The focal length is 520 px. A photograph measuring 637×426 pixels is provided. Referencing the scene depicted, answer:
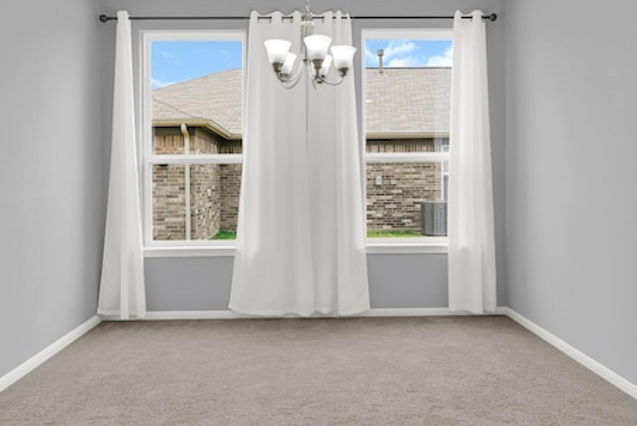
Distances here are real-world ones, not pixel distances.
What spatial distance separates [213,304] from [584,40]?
10.6 ft

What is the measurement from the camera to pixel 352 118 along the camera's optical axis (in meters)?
4.06

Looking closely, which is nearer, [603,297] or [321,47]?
[321,47]

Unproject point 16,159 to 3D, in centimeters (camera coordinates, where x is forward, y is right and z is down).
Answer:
(291, -170, -30)

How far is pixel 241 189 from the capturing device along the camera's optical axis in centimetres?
414

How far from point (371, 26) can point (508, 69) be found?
1147 millimetres

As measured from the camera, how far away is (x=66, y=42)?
3546 millimetres

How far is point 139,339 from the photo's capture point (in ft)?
12.2

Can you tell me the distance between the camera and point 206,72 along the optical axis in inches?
170

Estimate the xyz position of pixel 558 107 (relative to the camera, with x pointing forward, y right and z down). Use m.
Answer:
(3.40, 1.57, -0.69)

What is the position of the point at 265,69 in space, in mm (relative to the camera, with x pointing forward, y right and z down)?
(4041, -418, -1123)

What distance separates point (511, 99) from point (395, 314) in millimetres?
1956

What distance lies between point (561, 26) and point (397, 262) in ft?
6.85

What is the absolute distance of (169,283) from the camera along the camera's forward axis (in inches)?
167

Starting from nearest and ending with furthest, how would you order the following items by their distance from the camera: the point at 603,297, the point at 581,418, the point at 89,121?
the point at 581,418, the point at 603,297, the point at 89,121

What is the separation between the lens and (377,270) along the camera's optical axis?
4297 millimetres

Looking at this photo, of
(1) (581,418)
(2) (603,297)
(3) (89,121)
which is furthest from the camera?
(3) (89,121)

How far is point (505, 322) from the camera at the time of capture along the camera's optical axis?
13.5ft

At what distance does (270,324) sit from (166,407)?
1.53m

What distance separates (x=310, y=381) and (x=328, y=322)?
1215mm

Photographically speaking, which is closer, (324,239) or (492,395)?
(492,395)

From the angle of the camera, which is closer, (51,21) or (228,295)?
(51,21)

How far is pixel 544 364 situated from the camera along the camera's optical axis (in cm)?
316
